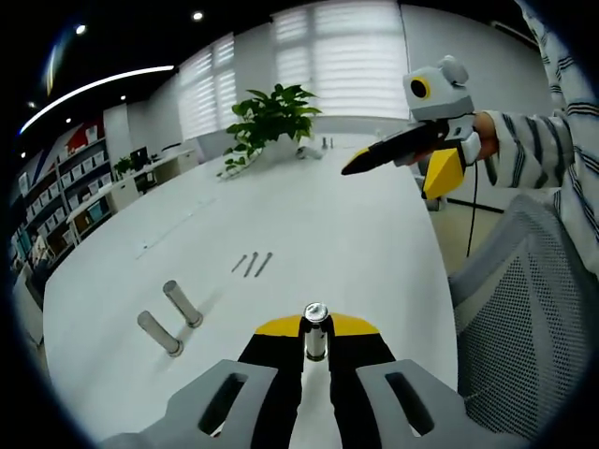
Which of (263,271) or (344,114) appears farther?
(344,114)

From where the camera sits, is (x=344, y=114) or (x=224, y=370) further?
(x=344, y=114)

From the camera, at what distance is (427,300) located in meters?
0.208

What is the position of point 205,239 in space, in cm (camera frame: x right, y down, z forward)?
(-21.2, 2.1, 35.4)

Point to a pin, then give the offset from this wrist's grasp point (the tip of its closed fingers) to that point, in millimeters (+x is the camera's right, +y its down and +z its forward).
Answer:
[316, 332], offset (-1, 4, -7)

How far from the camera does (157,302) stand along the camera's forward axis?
0.217m

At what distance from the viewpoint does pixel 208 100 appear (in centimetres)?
254.0

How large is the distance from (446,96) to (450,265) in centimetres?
146.1

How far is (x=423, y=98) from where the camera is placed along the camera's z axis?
0.524 ft

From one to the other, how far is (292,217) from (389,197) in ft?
0.802

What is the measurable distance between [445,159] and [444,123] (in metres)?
0.108

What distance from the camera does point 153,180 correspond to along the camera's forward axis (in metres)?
2.775

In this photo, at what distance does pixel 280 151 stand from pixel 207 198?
397 mm

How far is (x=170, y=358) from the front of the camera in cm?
14.9

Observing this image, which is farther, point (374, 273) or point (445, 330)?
point (374, 273)

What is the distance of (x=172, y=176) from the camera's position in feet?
8.349

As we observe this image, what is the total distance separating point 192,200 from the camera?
0.547m

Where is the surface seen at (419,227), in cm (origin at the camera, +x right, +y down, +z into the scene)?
(20.6, -0.4, 34.2)
